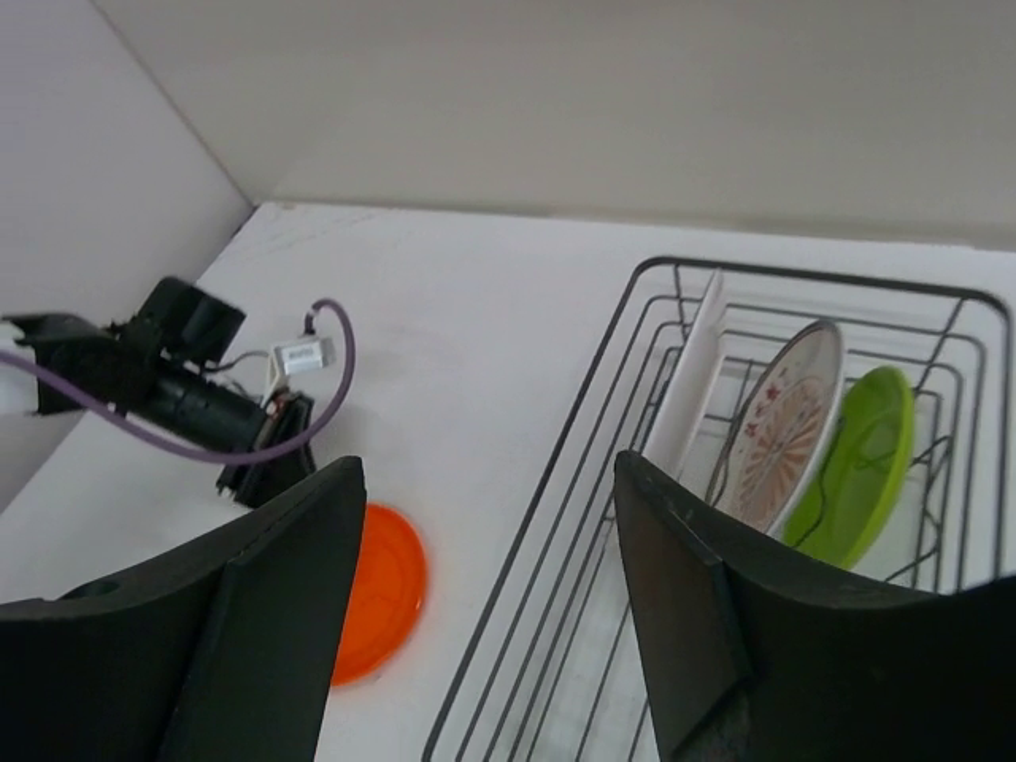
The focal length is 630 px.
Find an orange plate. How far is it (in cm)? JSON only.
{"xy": [389, 583], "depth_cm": 51.5}
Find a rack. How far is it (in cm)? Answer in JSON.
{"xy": [548, 686], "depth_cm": 44.2}
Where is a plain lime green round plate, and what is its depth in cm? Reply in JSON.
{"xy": [862, 475], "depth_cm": 35.3}
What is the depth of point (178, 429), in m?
0.503
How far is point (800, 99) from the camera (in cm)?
51.8
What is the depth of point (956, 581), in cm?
40.4
